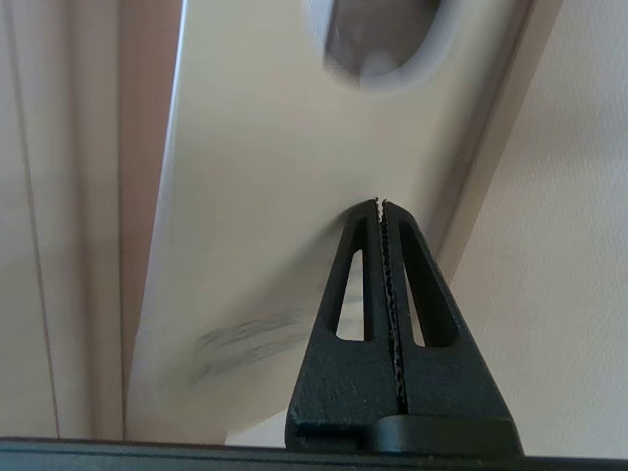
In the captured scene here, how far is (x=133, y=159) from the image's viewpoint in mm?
499

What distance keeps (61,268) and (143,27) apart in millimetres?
272

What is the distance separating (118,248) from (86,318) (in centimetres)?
9.9

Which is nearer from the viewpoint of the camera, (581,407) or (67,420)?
(581,407)

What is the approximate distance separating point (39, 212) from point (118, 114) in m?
0.148

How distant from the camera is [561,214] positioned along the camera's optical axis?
5.03 inches

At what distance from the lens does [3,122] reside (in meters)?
0.383

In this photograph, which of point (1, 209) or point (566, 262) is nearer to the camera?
point (566, 262)

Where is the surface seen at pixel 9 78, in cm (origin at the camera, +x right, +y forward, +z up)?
(-26.0, 37.5, 13.5)

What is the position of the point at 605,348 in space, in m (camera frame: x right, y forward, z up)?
(0.093, 0.129, -0.036)

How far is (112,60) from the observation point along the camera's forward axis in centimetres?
47.4

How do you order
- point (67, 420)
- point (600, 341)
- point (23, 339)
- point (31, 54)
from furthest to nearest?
point (67, 420) → point (23, 339) → point (31, 54) → point (600, 341)

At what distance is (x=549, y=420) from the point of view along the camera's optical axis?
147mm

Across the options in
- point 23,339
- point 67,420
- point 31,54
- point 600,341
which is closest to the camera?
point 600,341

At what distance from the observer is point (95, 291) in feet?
1.855

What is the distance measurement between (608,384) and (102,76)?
1.702 feet

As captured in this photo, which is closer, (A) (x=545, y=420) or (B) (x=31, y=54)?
(A) (x=545, y=420)

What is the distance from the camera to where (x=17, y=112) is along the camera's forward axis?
389 mm

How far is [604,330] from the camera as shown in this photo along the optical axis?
5.03 inches

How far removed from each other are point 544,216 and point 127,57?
1.524 feet

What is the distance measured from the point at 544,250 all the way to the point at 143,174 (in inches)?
17.71

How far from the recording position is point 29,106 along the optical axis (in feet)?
1.300

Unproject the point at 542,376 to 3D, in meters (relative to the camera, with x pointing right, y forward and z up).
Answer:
(0.081, 0.145, -0.050)
